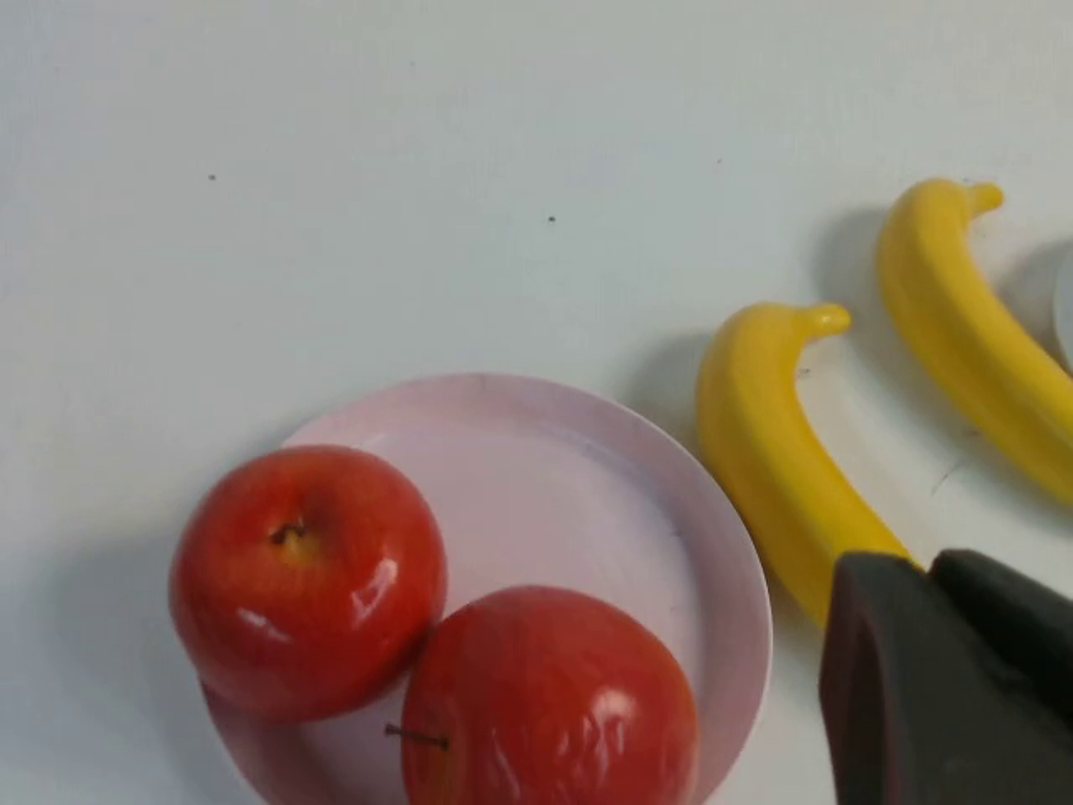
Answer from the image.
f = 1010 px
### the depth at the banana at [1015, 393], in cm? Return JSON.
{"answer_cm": 39.3}

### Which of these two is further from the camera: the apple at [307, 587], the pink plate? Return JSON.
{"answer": "pink plate"}

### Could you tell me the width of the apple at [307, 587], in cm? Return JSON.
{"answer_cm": 7.7}

